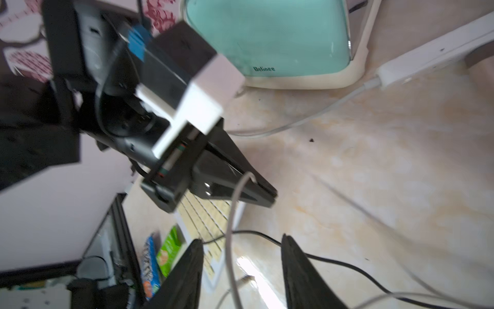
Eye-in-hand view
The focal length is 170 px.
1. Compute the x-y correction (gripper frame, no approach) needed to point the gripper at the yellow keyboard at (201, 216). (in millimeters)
Left by 87 mm, then down by 200 mm.
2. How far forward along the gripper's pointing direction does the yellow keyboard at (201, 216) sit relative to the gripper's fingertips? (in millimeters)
210 mm.
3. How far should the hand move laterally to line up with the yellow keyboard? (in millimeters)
Left by 87 mm.
